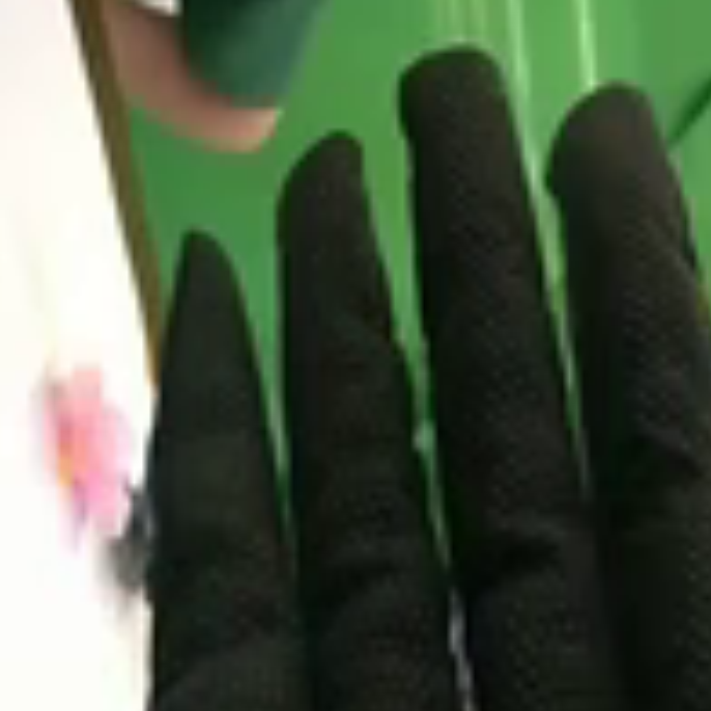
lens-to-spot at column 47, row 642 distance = 331 millimeters
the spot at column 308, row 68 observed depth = 1364 millimeters
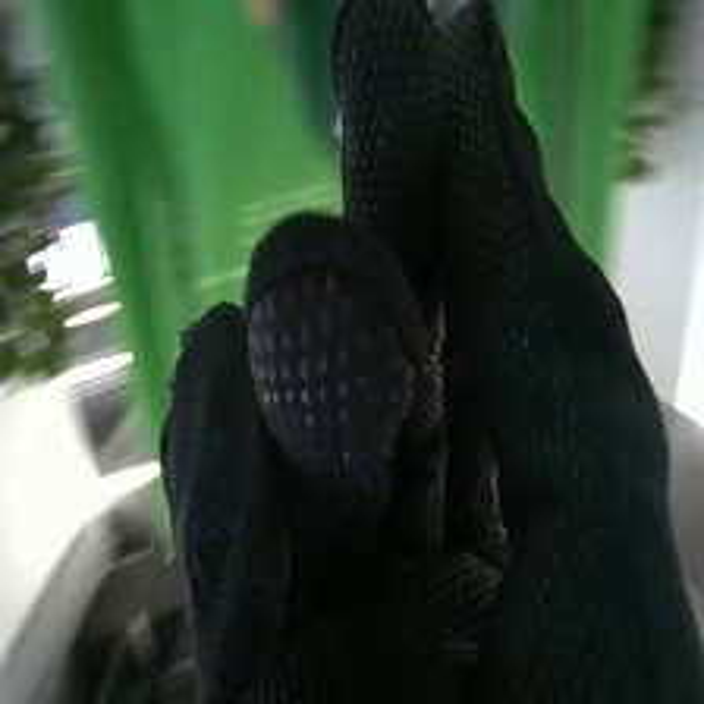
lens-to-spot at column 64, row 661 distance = 2481 millimeters
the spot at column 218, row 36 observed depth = 1046 millimeters
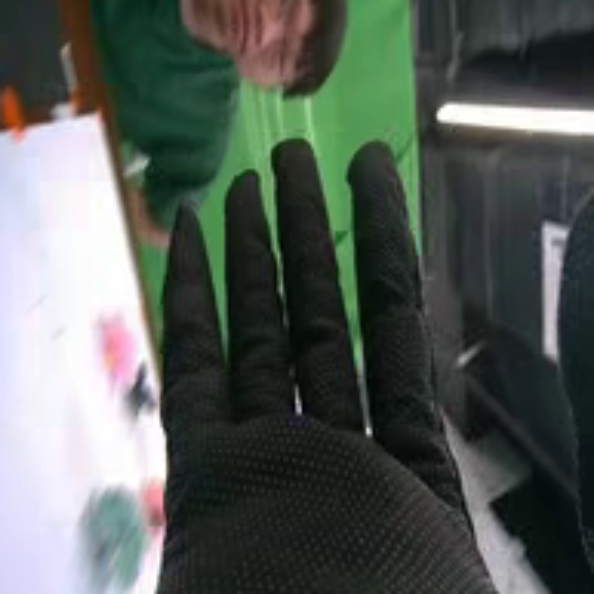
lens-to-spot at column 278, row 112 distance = 1330 millimeters
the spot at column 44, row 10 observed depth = 300 millimeters
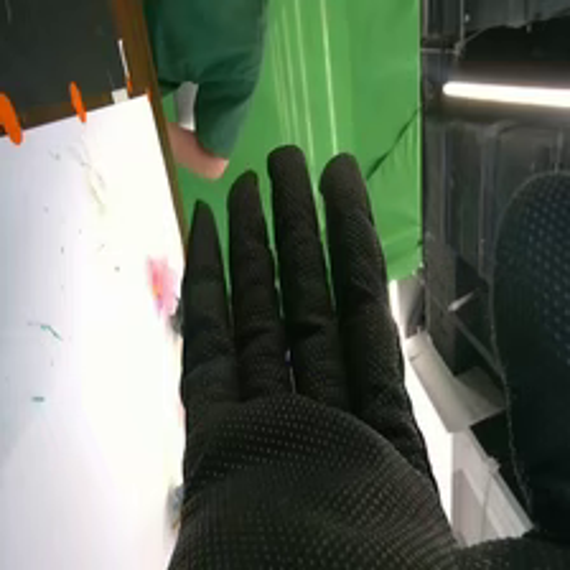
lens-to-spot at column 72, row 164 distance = 234 millimeters
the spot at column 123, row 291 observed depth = 284 millimeters
